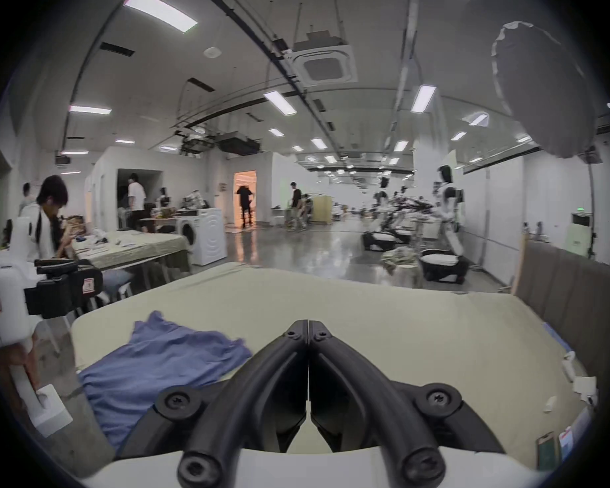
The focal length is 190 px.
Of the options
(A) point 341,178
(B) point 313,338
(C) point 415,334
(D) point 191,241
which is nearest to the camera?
(B) point 313,338

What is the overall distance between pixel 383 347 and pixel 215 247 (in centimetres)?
268.7

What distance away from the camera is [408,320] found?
2.038 feet

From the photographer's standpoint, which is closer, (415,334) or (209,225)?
(415,334)

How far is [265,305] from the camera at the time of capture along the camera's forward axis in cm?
74.8

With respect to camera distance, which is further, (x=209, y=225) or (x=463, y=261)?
(x=209, y=225)

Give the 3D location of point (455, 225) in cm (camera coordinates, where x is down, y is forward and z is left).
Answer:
(-24.6, 196.4, -198.6)

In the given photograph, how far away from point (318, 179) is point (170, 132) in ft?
17.255

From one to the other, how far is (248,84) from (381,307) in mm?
5189

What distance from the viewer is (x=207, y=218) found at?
2.441 m

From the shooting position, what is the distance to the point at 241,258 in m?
2.965

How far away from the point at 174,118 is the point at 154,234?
195.73 inches

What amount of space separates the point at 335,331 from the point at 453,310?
560mm

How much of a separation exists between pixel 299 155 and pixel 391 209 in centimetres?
433.9

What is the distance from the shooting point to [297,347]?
0.081m

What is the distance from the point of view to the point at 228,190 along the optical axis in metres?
6.403

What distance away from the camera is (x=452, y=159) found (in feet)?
7.960

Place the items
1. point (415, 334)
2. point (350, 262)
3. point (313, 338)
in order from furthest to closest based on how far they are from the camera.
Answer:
point (350, 262)
point (415, 334)
point (313, 338)

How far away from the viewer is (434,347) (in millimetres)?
447

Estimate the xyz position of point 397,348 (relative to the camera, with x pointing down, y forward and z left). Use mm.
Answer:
(321, 476, -282)

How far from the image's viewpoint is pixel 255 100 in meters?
3.639

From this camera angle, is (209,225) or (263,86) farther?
(263,86)

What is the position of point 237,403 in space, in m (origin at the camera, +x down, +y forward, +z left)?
(0.052, 0.045, 0.022)
